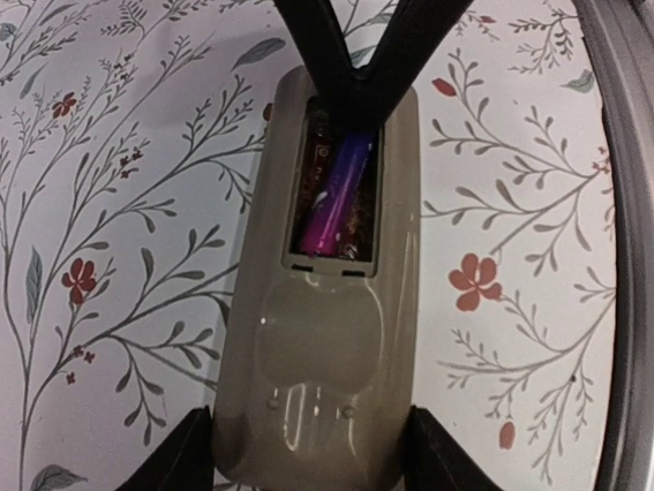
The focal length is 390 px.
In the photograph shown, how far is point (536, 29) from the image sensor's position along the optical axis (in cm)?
16.3

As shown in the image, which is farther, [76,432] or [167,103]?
[167,103]

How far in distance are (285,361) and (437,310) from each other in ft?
0.167

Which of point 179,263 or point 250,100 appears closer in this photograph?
point 179,263

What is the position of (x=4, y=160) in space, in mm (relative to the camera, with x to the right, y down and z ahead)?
(-147, -37, 134)

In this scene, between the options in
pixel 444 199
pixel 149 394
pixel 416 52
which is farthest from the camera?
pixel 444 199

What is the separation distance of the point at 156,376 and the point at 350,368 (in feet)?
0.199

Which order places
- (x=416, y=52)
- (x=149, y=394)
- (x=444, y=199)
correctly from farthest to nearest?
(x=444, y=199) → (x=149, y=394) → (x=416, y=52)

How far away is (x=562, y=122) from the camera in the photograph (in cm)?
14.1

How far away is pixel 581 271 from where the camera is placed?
0.119 metres

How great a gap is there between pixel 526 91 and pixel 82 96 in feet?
0.649

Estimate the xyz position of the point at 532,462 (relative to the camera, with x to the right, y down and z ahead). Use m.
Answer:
(0.064, 0.067, 0.098)

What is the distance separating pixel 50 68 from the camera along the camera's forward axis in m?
0.154

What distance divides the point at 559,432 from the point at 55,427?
162mm

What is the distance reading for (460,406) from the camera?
105mm

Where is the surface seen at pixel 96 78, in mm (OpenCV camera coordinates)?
(-106, -77, 149)

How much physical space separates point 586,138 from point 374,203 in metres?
0.108

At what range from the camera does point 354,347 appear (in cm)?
9.0

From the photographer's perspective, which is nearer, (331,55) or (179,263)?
(331,55)

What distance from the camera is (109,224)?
12.4 centimetres

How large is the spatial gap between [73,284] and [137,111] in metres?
0.074

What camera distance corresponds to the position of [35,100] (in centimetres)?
14.6

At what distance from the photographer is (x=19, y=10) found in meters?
0.179
